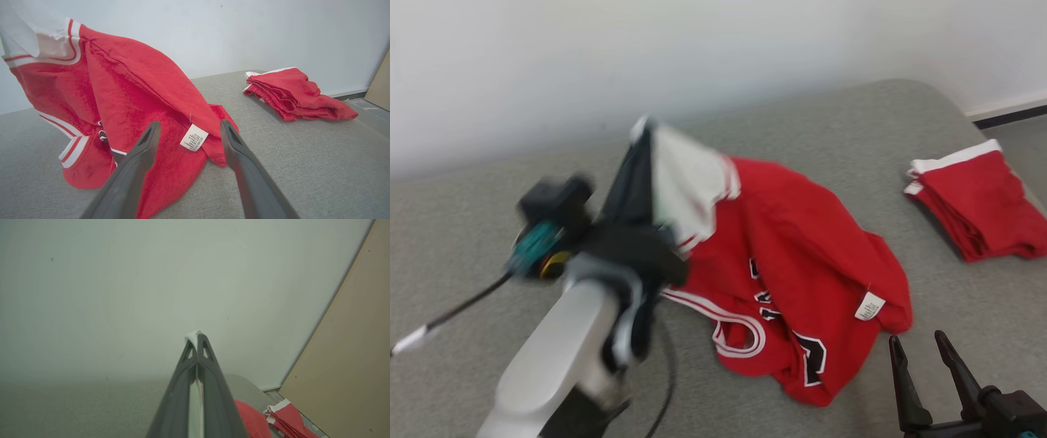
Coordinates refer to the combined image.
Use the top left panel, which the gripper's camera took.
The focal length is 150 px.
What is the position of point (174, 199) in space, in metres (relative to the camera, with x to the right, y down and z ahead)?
(-0.023, 0.091, 0.170)

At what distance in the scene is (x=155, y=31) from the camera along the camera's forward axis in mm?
534

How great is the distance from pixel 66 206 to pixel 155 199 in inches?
4.42

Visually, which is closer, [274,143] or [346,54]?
[274,143]

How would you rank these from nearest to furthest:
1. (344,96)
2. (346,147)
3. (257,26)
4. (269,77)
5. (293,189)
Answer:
(293,189), (346,147), (269,77), (257,26), (344,96)

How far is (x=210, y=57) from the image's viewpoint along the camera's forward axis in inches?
23.73

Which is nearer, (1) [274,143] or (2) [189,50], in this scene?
(1) [274,143]

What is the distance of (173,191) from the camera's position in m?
0.177

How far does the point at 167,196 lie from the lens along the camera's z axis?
0.173 metres

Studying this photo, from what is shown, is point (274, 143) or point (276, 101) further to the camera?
point (276, 101)

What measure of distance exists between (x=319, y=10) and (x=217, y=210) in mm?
811

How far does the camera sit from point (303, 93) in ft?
0.909

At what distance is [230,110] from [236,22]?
444mm

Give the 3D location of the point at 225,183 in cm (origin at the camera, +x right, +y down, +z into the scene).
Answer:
(3.6, 7.6, 17.9)

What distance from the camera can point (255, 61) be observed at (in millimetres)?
635

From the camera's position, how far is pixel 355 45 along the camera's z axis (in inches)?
25.38

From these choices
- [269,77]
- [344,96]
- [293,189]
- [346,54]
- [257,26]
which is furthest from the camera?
[344,96]

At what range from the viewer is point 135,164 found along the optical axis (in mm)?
76

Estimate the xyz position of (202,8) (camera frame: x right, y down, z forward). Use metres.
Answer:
(0.025, -0.395, 0.516)

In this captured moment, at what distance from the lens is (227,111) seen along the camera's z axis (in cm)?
28.8

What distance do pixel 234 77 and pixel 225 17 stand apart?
0.270 m

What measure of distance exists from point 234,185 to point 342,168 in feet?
0.455

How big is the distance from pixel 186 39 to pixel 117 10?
24.9 centimetres
